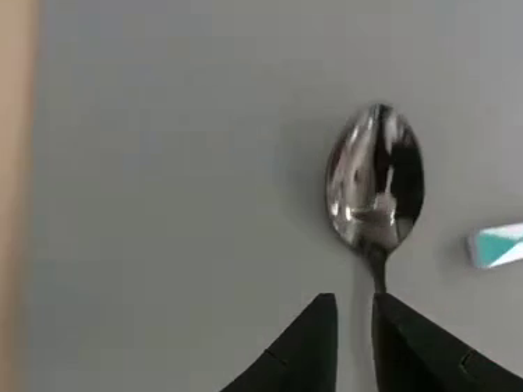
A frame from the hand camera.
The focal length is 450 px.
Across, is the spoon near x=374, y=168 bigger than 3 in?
no

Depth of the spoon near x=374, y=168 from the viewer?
16.3 cm

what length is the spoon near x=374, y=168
6.6 cm

